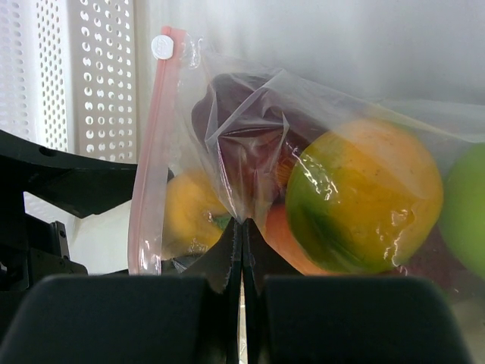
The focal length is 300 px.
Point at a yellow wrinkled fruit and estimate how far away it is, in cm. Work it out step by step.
Location: (192, 204)
Edge pixels: (192, 252), (199, 170)
Span in the image = sqrt((199 - 192)**2 + (252 - 170)**2) = 82 px
Actual span ~ 5.4 cm
Depth = focal length * actual span / span in the image = 300 * 5.4 / 82 = 19.8 cm
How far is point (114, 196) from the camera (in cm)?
21.1
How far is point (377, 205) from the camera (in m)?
0.13
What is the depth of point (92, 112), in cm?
24.8
